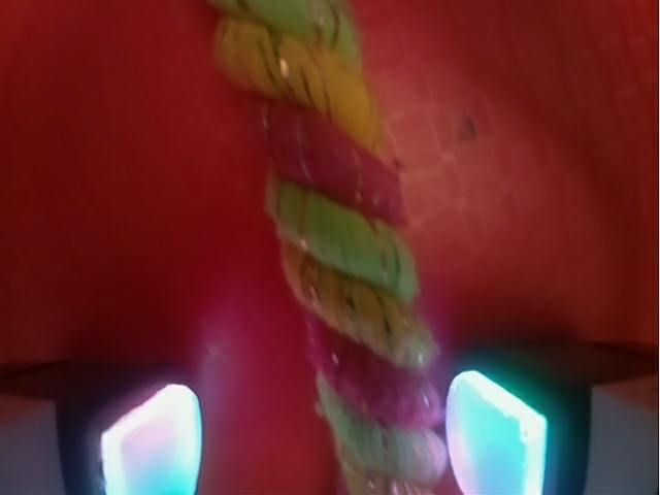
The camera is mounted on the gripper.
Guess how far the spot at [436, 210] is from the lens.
Around 6.7 cm
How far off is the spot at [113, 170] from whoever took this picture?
Around 6.9 cm
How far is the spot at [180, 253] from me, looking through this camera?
Around 6.6 cm
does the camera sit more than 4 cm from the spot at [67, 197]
Yep
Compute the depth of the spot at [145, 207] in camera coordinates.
Around 6.8 cm
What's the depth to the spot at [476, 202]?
Around 6.9 cm
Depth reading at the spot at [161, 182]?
Around 6.6 cm
